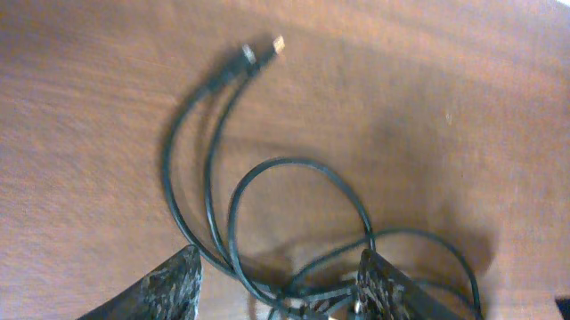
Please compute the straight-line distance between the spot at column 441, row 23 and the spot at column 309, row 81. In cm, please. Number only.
18.8
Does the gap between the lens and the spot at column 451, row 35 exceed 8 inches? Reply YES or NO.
YES.
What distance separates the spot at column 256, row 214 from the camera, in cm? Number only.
23.4
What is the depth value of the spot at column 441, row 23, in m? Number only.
0.325
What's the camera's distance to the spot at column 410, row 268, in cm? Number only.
28.9
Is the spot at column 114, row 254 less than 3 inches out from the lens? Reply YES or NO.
NO.
